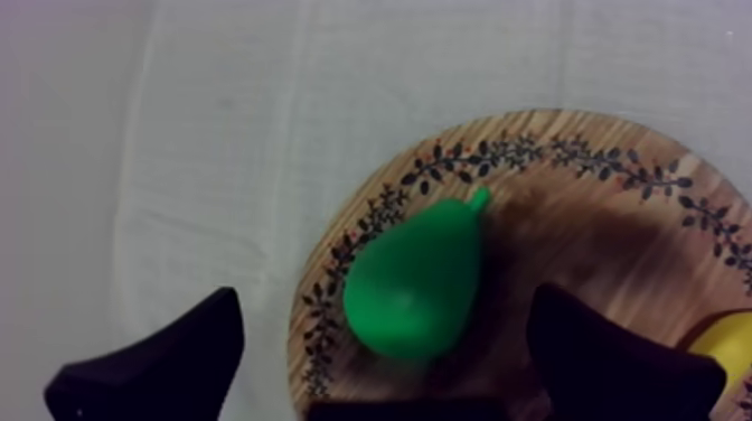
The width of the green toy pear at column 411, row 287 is 6.2 centimetres.
